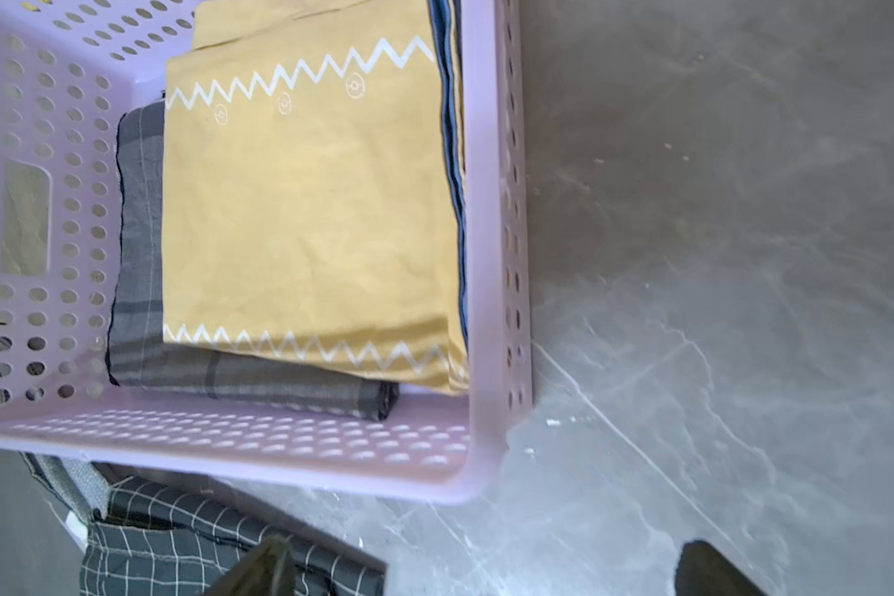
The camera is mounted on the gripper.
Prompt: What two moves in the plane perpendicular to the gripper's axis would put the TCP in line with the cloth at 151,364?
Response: 22.0 centimetres left, 6.4 centimetres down

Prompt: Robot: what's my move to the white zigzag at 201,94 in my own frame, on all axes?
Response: 17.3 centimetres left, 8.8 centimetres up, 23.0 centimetres forward

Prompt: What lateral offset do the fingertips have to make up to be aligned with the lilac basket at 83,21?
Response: 25.9 centimetres left

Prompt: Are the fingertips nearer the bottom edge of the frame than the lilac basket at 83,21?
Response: yes

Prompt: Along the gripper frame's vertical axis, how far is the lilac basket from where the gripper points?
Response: 12.7 centimetres up

